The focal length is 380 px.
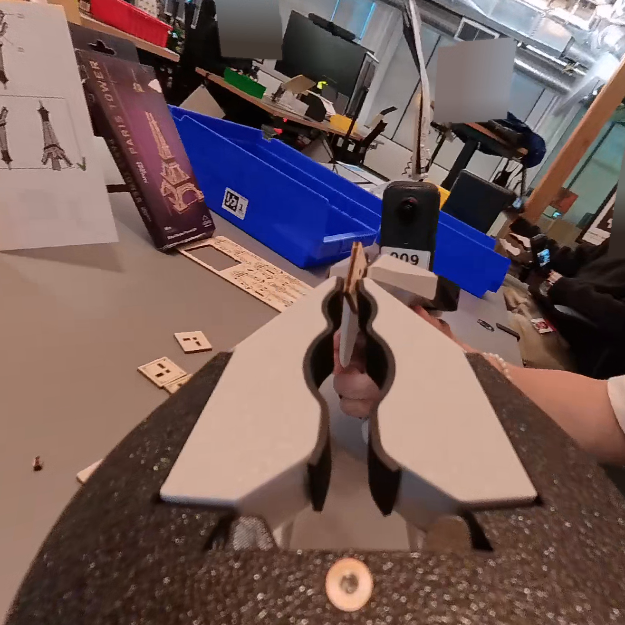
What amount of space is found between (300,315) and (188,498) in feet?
0.189

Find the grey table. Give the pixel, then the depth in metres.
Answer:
(44,359), 0.255 metres

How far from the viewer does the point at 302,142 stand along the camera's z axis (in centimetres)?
426.7

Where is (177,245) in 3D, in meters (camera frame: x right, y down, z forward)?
(-0.144, -0.071, 0.443)

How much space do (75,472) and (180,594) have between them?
0.617 ft

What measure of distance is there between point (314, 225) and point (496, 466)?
17.75 inches

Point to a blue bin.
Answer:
[291, 191]

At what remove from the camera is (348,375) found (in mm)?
264

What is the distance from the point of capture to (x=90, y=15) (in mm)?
1844

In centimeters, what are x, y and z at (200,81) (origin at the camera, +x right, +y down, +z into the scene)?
(-91.8, -194.6, 343.9)

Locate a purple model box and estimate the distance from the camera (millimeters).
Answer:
(148, 157), 416 millimeters

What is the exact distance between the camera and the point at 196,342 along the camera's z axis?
1.042 feet

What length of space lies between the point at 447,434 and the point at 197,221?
44.3 cm

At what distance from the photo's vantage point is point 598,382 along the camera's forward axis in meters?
0.381

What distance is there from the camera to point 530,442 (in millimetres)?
69

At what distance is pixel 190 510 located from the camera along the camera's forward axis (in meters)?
0.064

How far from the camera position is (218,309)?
37.3 centimetres
